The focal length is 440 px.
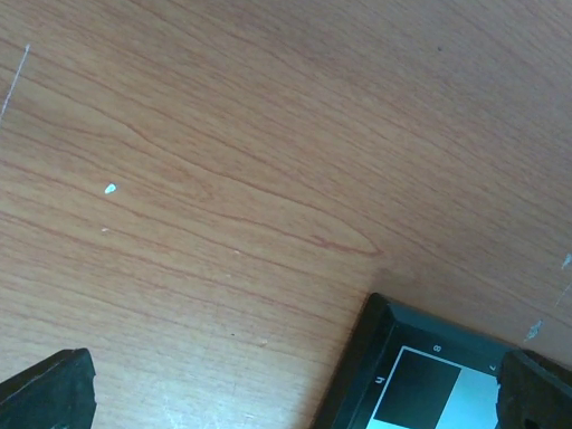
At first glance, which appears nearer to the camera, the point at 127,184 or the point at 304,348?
the point at 127,184

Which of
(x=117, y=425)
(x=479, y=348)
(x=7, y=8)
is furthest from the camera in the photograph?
(x=479, y=348)

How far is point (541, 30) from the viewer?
0.19 metres

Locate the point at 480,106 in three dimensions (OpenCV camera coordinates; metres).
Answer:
(0.085, -0.047, 0.189)

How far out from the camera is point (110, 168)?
0.501ft

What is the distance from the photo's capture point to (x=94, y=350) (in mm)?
159

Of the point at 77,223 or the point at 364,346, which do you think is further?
the point at 364,346

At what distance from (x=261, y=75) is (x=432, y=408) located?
6.03 inches

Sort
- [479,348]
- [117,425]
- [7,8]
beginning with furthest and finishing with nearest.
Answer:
[479,348] → [117,425] → [7,8]

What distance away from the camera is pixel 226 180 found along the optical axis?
0.16 m

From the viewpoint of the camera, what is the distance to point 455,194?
0.19 m

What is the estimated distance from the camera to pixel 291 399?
18.3cm

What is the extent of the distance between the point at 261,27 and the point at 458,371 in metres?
0.16

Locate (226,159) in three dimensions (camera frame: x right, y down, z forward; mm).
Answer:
(-22, -20, 163)

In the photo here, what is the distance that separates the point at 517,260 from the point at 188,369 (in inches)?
6.21

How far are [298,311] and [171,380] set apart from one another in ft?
0.18

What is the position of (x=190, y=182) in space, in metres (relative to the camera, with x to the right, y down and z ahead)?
(-0.035, -0.012, 0.161)

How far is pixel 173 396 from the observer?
0.17m

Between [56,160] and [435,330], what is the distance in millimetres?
157

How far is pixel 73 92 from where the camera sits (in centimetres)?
14.7

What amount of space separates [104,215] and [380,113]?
11.2cm

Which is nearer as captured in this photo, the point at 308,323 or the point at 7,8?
the point at 7,8

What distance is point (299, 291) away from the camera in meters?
0.18
